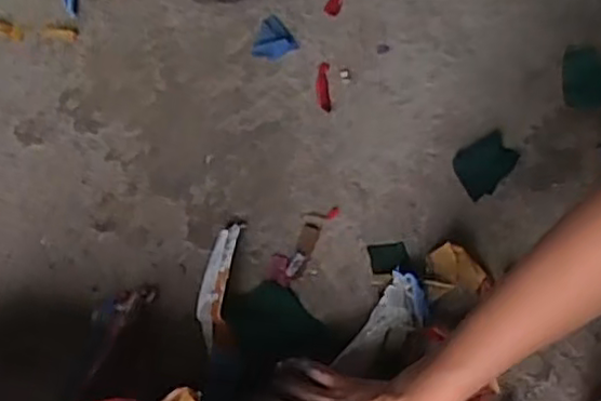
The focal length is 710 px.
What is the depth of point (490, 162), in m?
0.670
